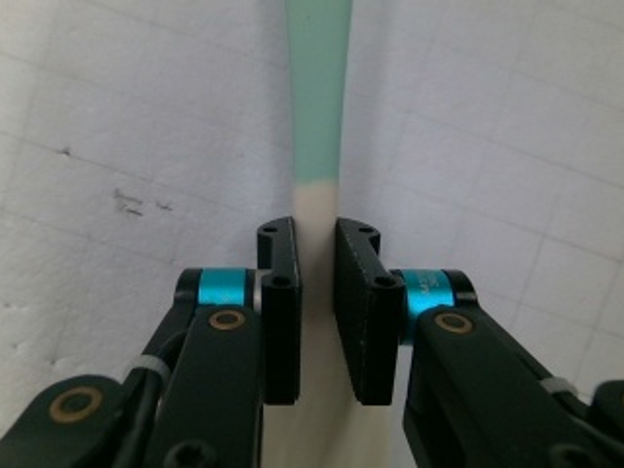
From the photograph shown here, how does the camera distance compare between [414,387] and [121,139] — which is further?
[121,139]

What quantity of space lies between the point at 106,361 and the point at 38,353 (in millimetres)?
19

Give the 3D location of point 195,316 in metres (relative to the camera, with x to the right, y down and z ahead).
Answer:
(-0.019, 0.014, 0.069)

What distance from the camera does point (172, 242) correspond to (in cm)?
11.1

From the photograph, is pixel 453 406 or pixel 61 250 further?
pixel 61 250

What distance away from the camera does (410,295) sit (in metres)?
0.08

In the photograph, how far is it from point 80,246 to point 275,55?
0.07 m

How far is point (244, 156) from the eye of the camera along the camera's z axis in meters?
0.11

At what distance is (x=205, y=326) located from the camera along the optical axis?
6.6 centimetres

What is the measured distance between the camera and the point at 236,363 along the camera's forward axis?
5.9 cm

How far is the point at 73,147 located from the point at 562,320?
0.474 ft

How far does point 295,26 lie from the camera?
3.69 inches

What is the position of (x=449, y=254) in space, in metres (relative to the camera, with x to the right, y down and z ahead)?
(0.038, 0.006, 0.122)

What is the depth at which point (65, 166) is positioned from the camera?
106 millimetres

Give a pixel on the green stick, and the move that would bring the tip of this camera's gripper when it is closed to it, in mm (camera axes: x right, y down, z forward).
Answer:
(318, 88), offset (2, -41, -16)

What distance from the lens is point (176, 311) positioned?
75 mm

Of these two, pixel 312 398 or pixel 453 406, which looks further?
pixel 312 398

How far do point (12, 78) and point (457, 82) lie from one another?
0.12 meters
